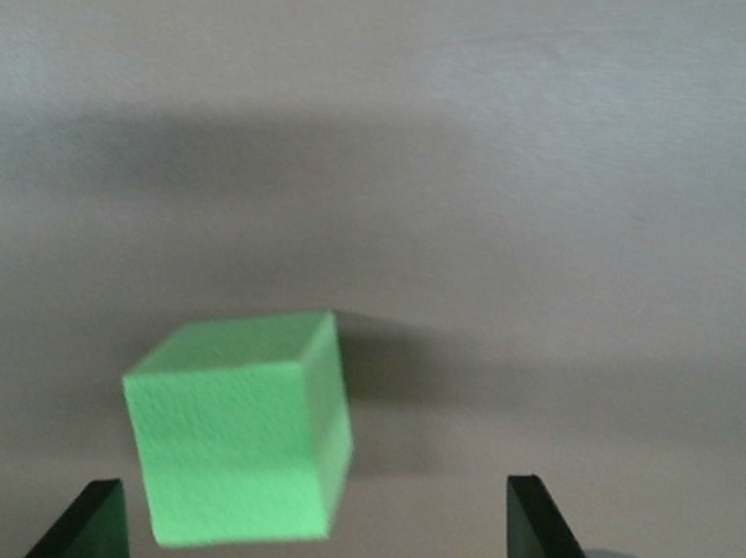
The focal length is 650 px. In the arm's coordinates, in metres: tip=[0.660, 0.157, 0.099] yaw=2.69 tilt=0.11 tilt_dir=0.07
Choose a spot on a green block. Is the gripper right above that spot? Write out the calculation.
Green block: at (235, 403)
Spot straight below the gripper: (354, 357)
Offset right in the picture ~ -0.031 m
Offset up in the picture ~ 0.006 m (as if seen from straight overhead; perspective puts the point's pixel below the landing spot)
Picture right, in the arm's axes = (cos(yaw), sin(yaw)) = (cos(2.69), sin(2.69)) = (-0.900, 0.436)
Picture up, in the arm's axes = (-sin(yaw), cos(yaw)) = (-0.436, -0.900)
Move = offset right * picture right + offset up * picture up = -0.031 * (-0.900, 0.436) + 0.006 * (-0.436, -0.900) = (0.025, -0.019) m
Target = tip + move = (0.660, 0.157) + (0.025, -0.019) = (0.685, 0.138) m
Distance to move = sqrt(0.025**2 + (-0.019)**2) = 0.031 m
Lined up (within 0.02 m)? 0.031 >= 0.02, so no
